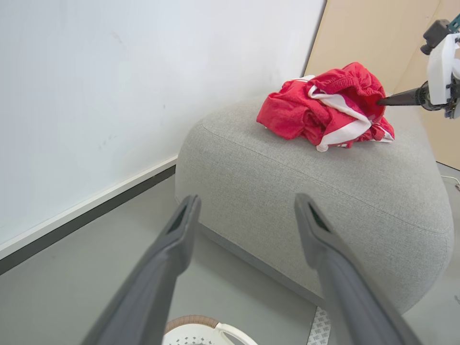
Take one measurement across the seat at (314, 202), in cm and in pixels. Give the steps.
Real span: about 55.8 cm
Endpoints: (175, 192), (451, 213)
Apparent span = sqrt((451 - 175)^2 + (213 - 192)^2) = 277 px
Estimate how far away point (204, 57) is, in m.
0.734
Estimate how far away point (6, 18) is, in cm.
32.0
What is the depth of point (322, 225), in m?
0.090
